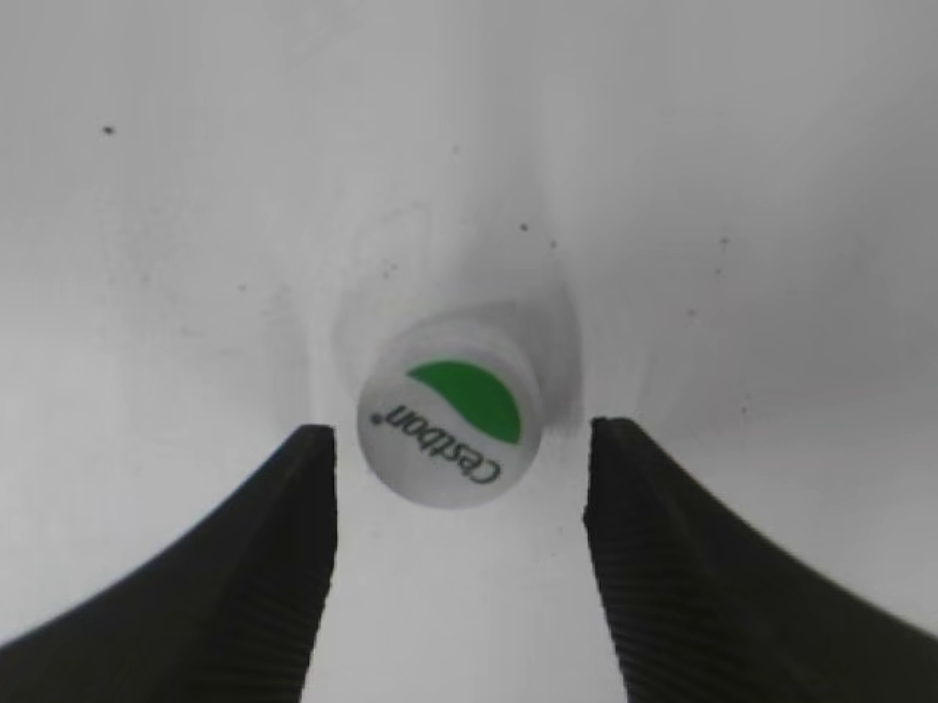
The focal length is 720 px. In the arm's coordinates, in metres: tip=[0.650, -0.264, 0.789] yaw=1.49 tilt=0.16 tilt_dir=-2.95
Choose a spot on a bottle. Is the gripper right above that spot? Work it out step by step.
Bottle: at (450, 413)
Spot straight below the gripper: (465, 475)
Gap right in the image ≈ -0.003 m
Gap up in the image ≈ 0.014 m
Image right, in the arm's axes = (cos(yaw), sin(yaw)) = (cos(1.49), sin(1.49)) = (0.081, 0.997)
Image up, in the arm's axes = (-sin(yaw), cos(yaw)) = (-0.997, 0.081)
Move = gap right × image right + gap up × image up = -0.003 × (0.081, 0.997) + 0.014 × (-0.997, 0.081) = (-0.014, -0.002) m
New position = tip + move = (0.650, -0.264) + (-0.014, -0.002) = (0.636, -0.266) m
Distance to move = √((-0.014)² + (-0.002)²) = 0.014 m
Lined up (within 0.02 m)? 0.014 < 0.02, so yes
